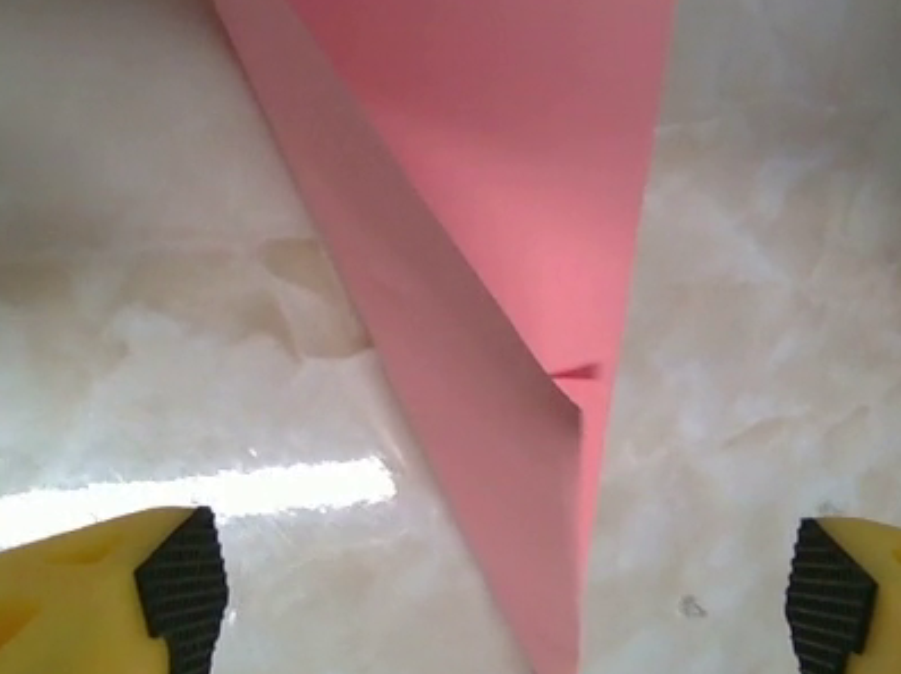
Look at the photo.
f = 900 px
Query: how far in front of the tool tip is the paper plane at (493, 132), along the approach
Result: I'd say 0.07 m.
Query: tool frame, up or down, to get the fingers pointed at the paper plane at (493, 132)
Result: Move the gripper up.
